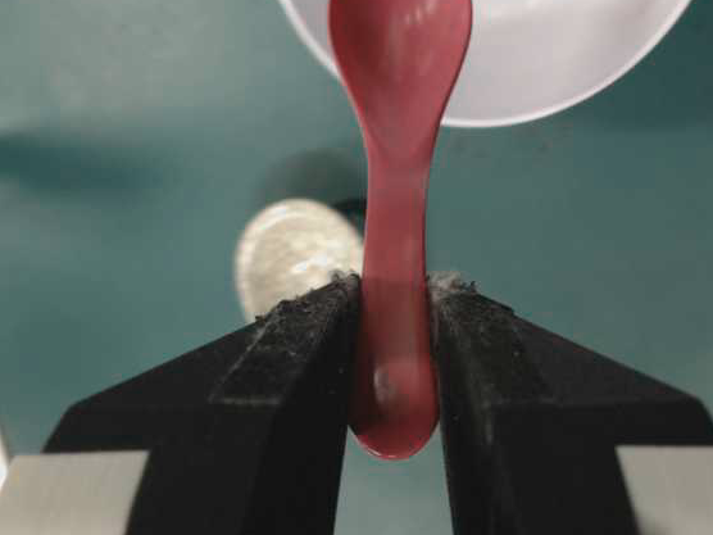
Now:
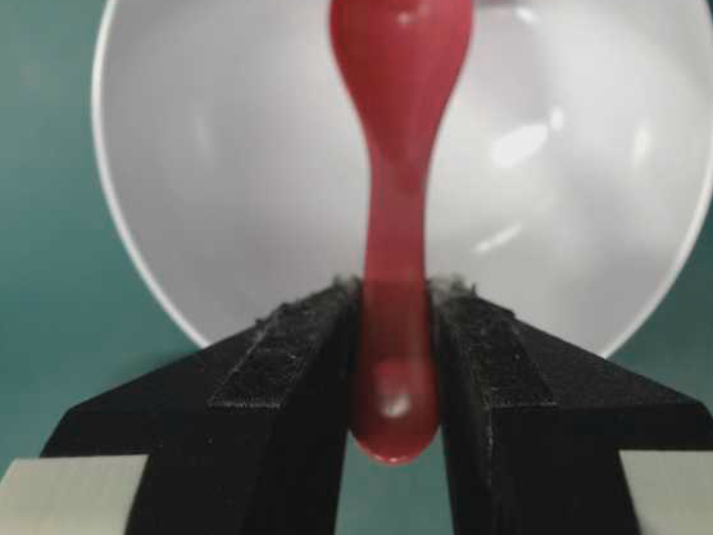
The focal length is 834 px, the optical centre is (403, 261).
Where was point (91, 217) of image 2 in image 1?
[250, 48]
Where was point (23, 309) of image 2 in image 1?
[199, 132]
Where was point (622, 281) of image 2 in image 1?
out of view
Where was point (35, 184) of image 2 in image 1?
[207, 26]
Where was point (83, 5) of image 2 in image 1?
out of view
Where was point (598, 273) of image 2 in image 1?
out of view
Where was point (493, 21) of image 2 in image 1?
out of view
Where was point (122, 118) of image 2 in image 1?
out of view
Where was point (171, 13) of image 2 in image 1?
out of view
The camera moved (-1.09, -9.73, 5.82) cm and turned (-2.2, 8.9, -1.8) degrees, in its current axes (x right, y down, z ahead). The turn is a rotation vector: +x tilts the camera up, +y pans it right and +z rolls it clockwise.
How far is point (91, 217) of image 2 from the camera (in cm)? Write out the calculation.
Same point in image 1: (250, 48)
Lens distortion: small
With the camera's turn undone = (250, 48) rotated by (2.2, -8.9, 1.8) degrees = (116, -3)
Disparity in y = -3 - 217 = -220 px
Pixels from centre = -3 - 261 = -264 px
Depth = (focal length · move down - pixels from centre · move ahead) / disparity = (834 · (-9.73) - (-264) · 5.82) / (-220) = (-8114.82 - (-1536.48)) / (-220) = -6578.34 / (-220) = 29.9 cm
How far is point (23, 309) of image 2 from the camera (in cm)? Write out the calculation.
Same point in image 1: (199, 132)
Lens distortion: small
With the camera's turn undone = (199, 132) rotated by (2.2, -8.9, 1.8) degrees = (58, 82)
Disparity in y = 82 - 309 = -227 px
Pixels from centre = 82 - 261 = -179 px
Depth = (focal length · move down - pixels from centre · move ahead) / disparity = (834 · (-9.73) - (-179) · 5.82) / (-227) = (-8114.82 - (-1041.78)) / (-227) = -7073.04 / (-227) = 31.2 cm
